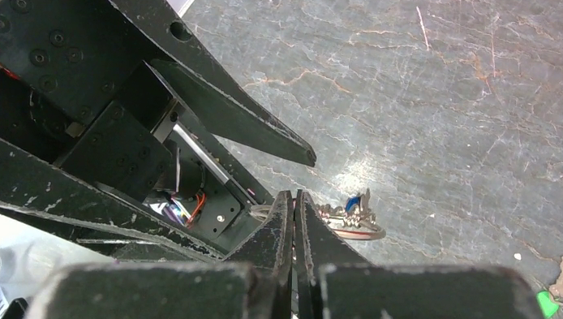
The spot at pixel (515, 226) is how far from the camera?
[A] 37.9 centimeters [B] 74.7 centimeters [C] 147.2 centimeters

[A] 37.9 centimeters

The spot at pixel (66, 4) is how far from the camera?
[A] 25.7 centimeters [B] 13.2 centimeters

[B] 13.2 centimeters

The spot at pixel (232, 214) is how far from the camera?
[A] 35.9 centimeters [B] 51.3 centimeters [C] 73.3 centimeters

[B] 51.3 centimeters

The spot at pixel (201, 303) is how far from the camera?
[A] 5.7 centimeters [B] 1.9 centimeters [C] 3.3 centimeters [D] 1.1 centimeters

[C] 3.3 centimeters

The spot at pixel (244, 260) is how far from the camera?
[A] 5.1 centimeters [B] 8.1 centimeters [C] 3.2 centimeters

[B] 8.1 centimeters

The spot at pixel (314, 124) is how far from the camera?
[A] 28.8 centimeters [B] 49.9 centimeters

[B] 49.9 centimeters

